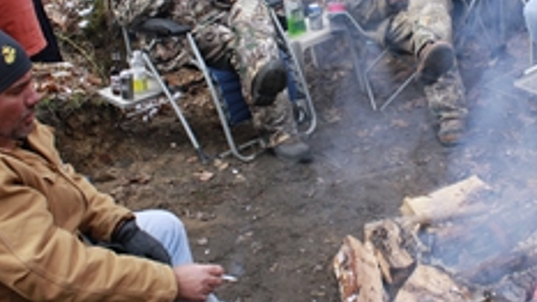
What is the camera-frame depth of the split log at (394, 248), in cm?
372.4
